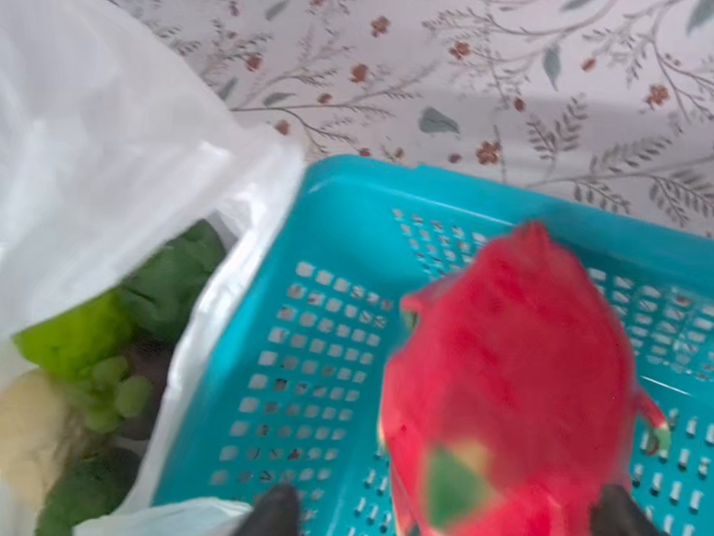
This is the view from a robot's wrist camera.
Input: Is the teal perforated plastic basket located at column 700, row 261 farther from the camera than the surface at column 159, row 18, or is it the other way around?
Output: surface at column 159, row 18
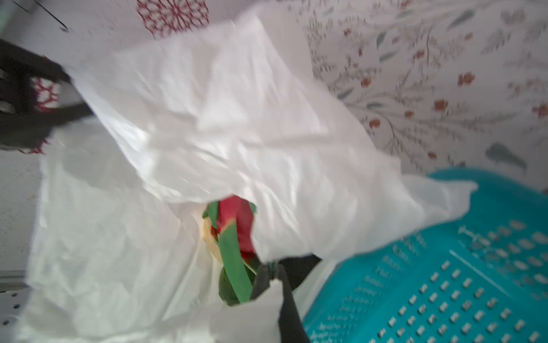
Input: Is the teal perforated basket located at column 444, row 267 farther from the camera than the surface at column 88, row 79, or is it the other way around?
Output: teal perforated basket located at column 444, row 267
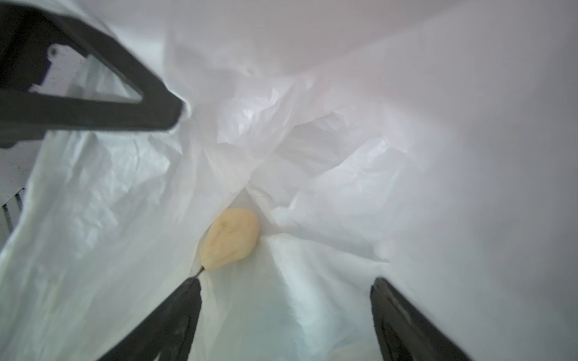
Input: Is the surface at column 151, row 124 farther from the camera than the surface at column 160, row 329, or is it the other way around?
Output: surface at column 151, row 124
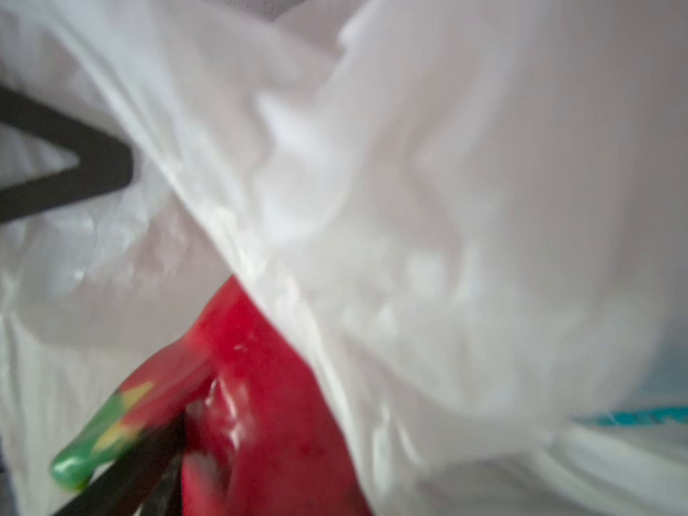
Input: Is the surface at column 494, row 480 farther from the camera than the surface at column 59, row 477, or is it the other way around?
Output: surface at column 494, row 480
